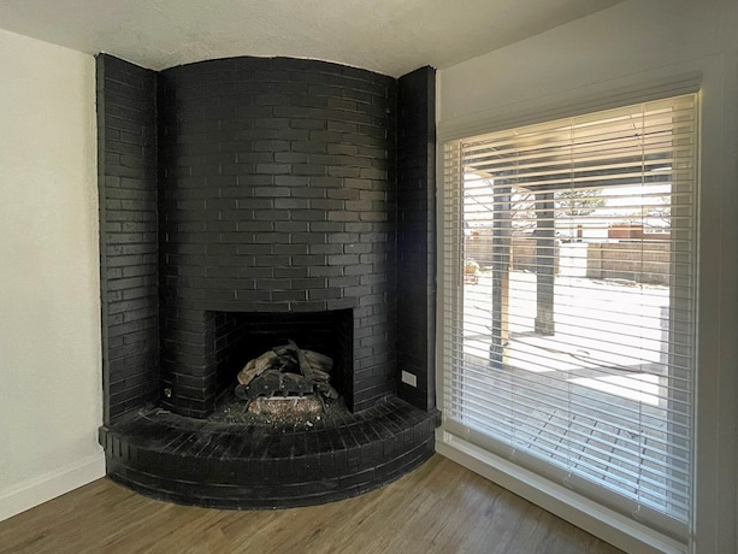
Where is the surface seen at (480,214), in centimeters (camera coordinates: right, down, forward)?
(64, -35, 235)

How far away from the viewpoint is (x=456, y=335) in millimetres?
2481

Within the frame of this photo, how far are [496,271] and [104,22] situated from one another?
228 cm

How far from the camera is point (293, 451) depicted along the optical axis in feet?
6.93

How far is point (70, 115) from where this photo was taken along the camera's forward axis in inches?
85.1

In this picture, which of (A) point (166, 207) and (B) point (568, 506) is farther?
(A) point (166, 207)

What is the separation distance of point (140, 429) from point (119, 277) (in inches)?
34.2

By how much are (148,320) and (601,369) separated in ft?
8.19

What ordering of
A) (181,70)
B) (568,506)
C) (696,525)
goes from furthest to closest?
(181,70) → (568,506) → (696,525)

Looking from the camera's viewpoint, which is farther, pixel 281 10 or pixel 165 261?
pixel 165 261

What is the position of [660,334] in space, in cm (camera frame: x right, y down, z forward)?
(121, 24, 171)

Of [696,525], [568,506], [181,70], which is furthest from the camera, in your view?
[181,70]

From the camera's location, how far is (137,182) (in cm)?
239

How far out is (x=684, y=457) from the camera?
164 centimetres

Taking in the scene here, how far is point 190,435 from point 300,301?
3.10 ft

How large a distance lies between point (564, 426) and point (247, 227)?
1.96 meters

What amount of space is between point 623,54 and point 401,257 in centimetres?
149

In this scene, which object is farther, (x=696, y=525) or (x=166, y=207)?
(x=166, y=207)

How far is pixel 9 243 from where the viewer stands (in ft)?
6.45

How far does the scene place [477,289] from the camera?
2389mm

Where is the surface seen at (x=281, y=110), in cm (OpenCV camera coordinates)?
(-49, -92, 227)

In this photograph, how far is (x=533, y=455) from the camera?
213cm

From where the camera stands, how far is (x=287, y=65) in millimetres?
2259
